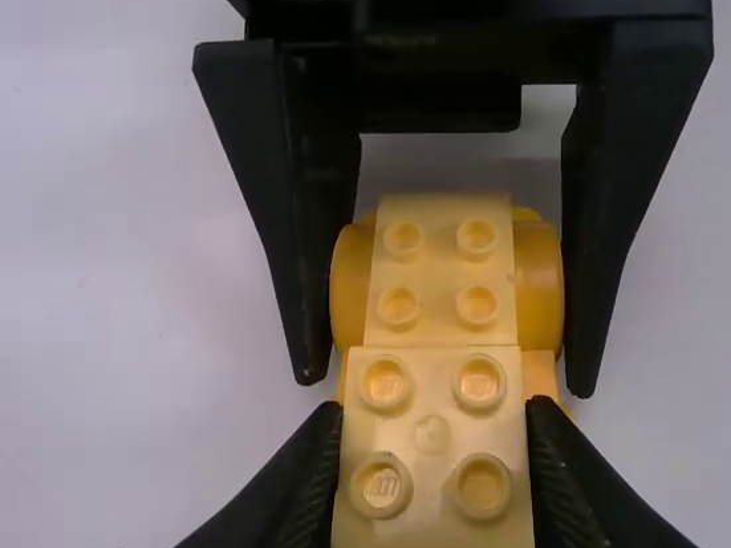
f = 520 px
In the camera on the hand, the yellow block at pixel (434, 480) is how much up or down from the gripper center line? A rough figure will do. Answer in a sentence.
The end-effector-frame vertical offset from the gripper line to the yellow block at pixel (434, 480) comes out to 5 mm down.

